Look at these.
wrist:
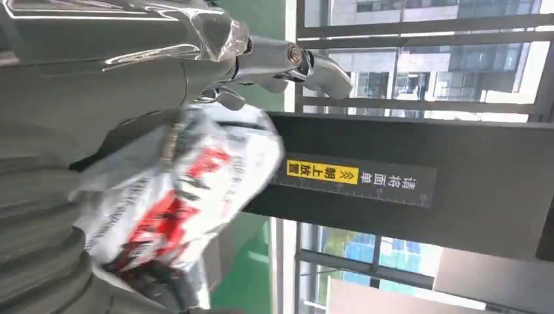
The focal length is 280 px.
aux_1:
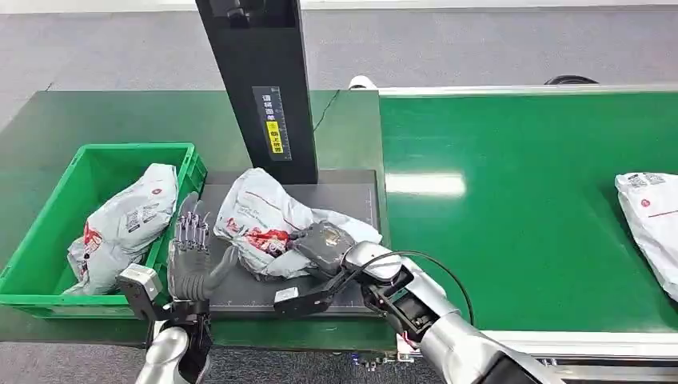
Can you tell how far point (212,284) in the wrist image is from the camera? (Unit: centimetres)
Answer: around 42.6 centimetres
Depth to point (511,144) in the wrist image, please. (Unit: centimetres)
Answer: around 25.6 centimetres
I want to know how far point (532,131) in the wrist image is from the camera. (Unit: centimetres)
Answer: around 24.9 centimetres
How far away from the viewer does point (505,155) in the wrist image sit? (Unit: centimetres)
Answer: around 25.9 centimetres
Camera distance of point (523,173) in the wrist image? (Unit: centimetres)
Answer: around 25.7 centimetres
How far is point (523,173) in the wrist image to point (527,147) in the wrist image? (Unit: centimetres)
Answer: around 2.4 centimetres
